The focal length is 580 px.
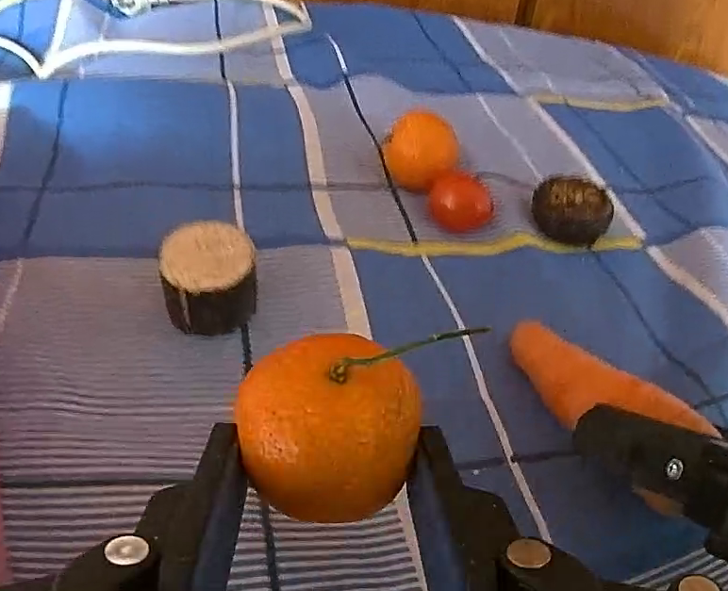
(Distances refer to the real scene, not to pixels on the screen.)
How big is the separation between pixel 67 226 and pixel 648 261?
0.279 m

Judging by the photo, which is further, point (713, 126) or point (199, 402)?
point (713, 126)

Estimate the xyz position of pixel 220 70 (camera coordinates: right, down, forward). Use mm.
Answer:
(-91, -146, 346)

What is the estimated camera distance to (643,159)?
1.163 ft

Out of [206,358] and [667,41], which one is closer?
[206,358]

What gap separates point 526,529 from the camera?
0.160 meters

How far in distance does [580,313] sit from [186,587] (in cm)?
20.6

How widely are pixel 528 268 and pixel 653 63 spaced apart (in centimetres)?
41.7

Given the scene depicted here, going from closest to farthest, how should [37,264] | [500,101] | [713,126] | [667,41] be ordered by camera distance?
[37,264], [500,101], [713,126], [667,41]

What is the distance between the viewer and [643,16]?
550 mm

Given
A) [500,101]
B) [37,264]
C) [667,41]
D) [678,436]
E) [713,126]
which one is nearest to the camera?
[678,436]

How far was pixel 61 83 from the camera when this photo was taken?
278mm

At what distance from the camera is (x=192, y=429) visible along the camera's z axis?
17.0 cm

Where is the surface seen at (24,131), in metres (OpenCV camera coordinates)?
(-0.180, -0.088, 0.263)

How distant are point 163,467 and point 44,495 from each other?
0.037 metres

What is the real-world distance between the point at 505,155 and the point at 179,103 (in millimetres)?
188

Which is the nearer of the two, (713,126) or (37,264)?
(37,264)

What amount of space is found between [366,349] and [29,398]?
0.399 ft

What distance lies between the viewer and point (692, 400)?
7.93 inches

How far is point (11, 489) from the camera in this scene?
140 mm

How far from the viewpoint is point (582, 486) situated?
0.173 m

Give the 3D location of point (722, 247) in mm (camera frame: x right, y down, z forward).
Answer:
(207, -27, 287)

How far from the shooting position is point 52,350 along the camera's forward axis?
0.181 meters
